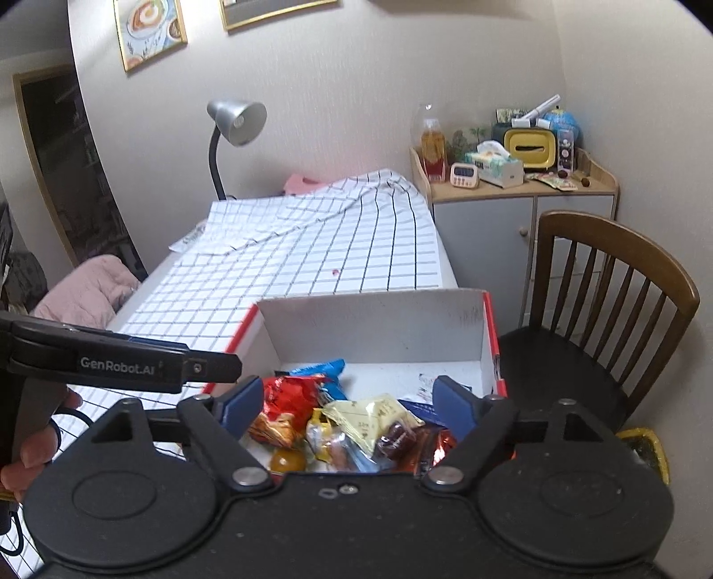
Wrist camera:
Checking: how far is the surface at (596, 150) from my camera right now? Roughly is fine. Approx. 76 cm
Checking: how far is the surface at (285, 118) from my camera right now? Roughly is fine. Approx. 98 cm
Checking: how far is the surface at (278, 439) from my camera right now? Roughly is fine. Approx. 29 cm
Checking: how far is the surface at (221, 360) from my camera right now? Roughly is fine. Approx. 17 cm
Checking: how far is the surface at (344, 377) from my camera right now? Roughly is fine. Approx. 42 cm
